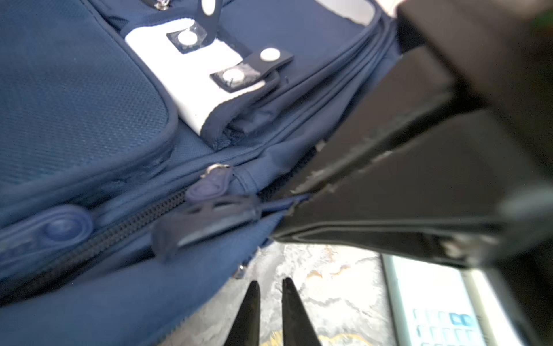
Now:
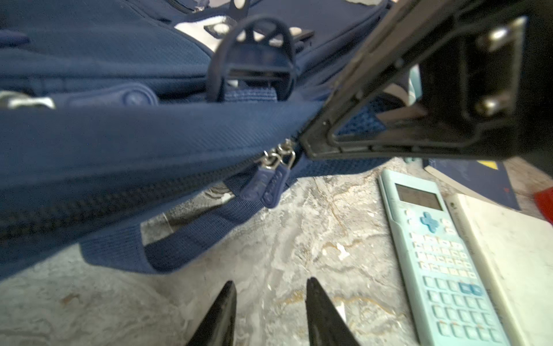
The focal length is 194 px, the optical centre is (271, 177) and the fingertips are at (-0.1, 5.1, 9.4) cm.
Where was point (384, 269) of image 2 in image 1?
[372, 298]
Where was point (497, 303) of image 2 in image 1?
[487, 332]
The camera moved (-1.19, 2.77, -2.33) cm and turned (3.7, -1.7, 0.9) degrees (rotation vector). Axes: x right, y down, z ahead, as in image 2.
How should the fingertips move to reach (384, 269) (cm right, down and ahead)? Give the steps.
Match in image 1: (372, 298)
Lens distortion: small
Corrected for the turn = (372, 298) rotated by (-3.7, 1.7, -0.9) degrees = (386, 317)
Disparity in y = 317 − 269 = 48 px
Pixels from centre = 317 − 177 = 140 px
Depth = (focal length × move down − pixels from centre × move ahead) / disparity = (194 × 2.77 − 140 × (-2.33)) / 48 = (537.38 − (-326.2)) / 48 = 863.58 / 48 = 18.0 cm
Right of the camera ≈ 10.5 cm
Down from the camera ≈ 8.0 cm
Offset = (right, down, depth) − fingertips = (10.5, 8.0, 18.0) − (-0.1, 5.1, 9.4) = (10.6, 2.9, 8.6) cm
Would closing now pinch that exact spot? no
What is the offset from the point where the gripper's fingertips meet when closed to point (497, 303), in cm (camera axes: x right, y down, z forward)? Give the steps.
Match in image 1: (487, 332)
Lens distortion: small
Corrected for the turn = (487, 332) rotated by (-3.7, 1.7, -0.9) degrees = (516, 356)
Disparity in y = 356 − 303 = 53 px
Pixels from centre = 356 − 177 = 179 px
Depth = (focal length × move down − pixels from centre × move ahead) / disparity = (194 × 2.77 − 179 × (-2.33)) / 53 = (537.38 − (-417.07)) / 53 = 954.45 / 53 = 18.0 cm
Right of the camera ≈ 21.1 cm
Down from the camera ≈ 10.9 cm
Offset = (right, down, depth) − fingertips = (21.1, 10.9, 18.0) − (-0.1, 5.1, 9.4) = (21.2, 5.8, 8.6) cm
Would closing now pinch that exact spot? no
